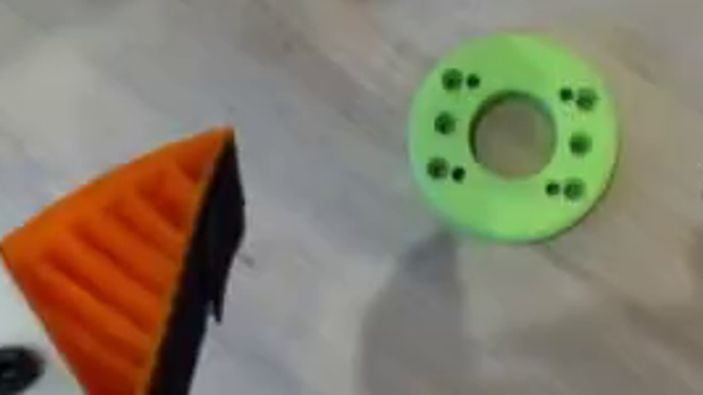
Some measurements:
how wide would u say the green disc is
approx. 88 millimetres
